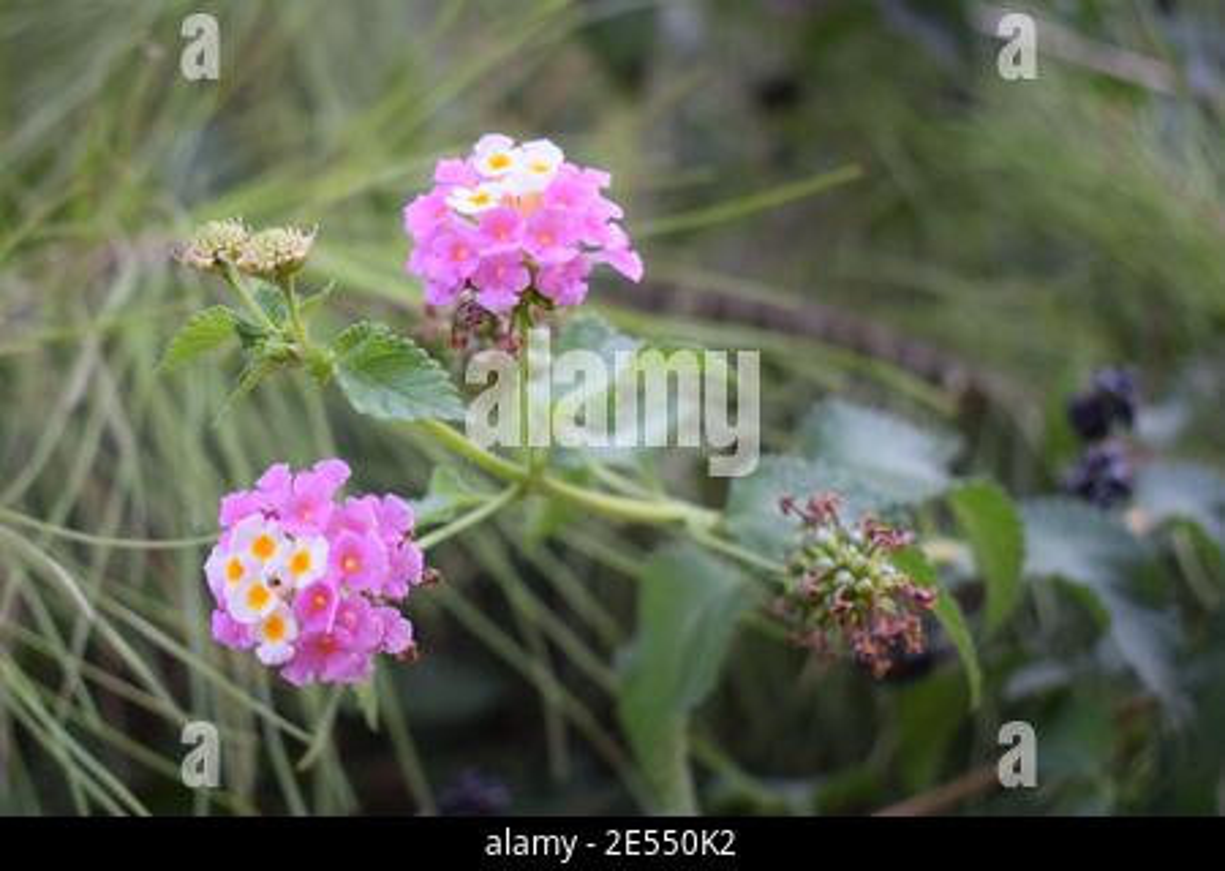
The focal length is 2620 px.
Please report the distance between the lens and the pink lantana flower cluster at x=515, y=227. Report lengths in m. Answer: 0.377 meters.
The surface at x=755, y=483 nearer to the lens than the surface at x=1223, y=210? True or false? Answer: True.
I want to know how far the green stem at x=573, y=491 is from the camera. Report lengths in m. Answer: 0.420 meters.
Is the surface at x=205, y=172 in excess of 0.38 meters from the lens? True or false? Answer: True.
